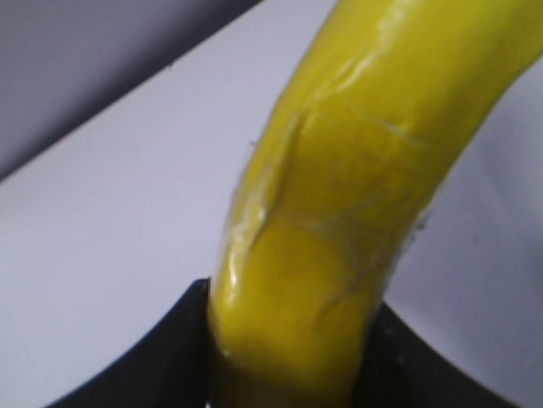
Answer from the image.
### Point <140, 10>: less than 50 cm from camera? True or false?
true

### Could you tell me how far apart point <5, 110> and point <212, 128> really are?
roughly 14.7 cm

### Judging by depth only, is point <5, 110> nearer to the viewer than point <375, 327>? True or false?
false

